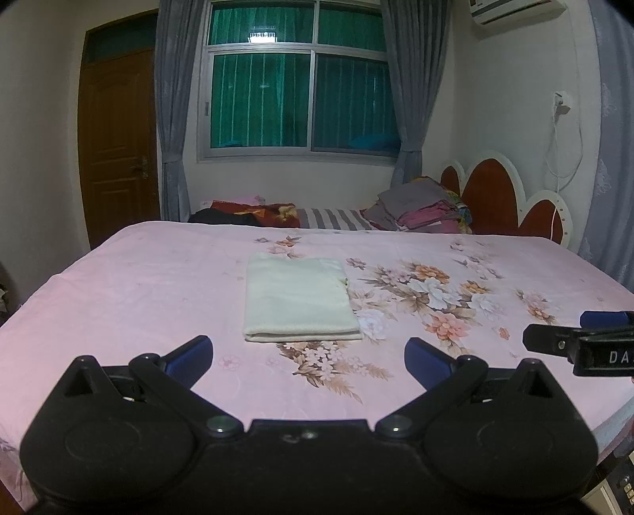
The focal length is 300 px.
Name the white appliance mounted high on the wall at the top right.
Air conditioner

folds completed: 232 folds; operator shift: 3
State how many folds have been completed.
232 folds have been completed.

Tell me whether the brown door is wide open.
No, the brown door is closed.

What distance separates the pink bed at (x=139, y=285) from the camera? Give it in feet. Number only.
1.8

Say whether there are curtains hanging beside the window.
Yes, grey ones

